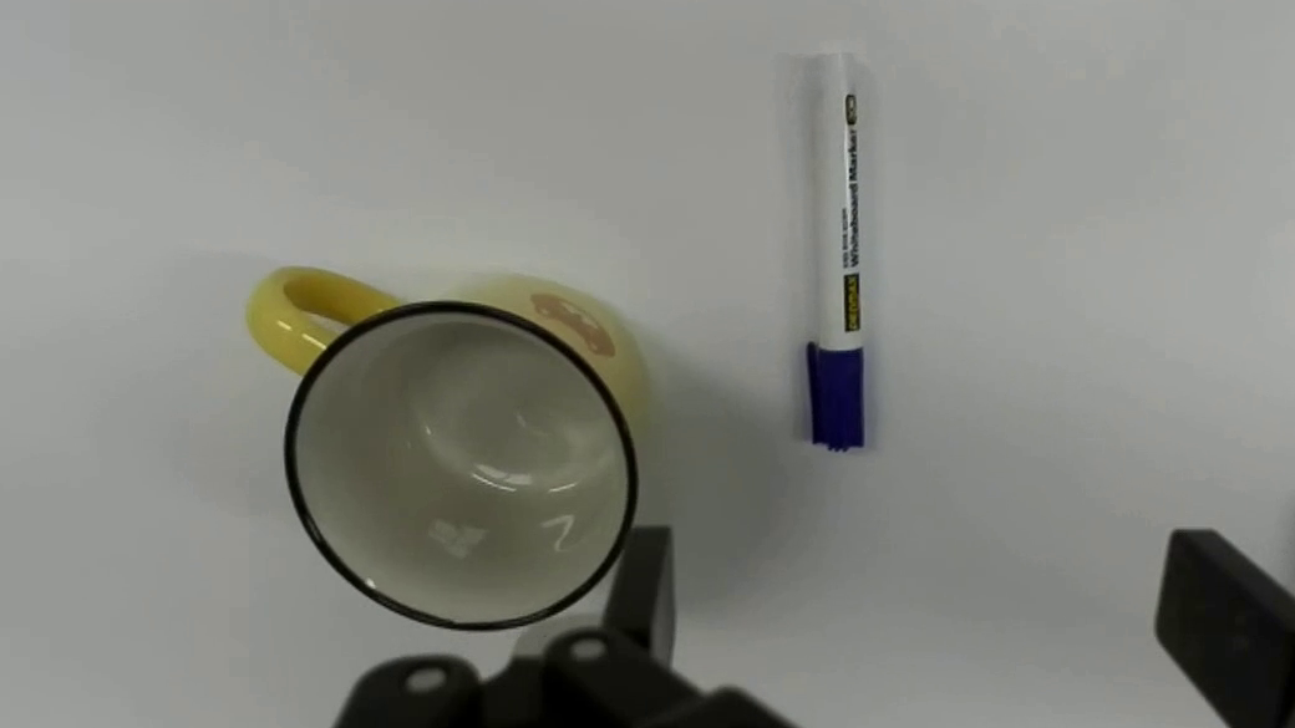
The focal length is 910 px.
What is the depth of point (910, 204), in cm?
31.0
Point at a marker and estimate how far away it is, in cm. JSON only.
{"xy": [838, 290], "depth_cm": 31.0}
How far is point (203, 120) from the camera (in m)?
0.298
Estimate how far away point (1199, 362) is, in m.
0.331
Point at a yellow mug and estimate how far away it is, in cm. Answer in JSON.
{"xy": [467, 415], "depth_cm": 32.5}
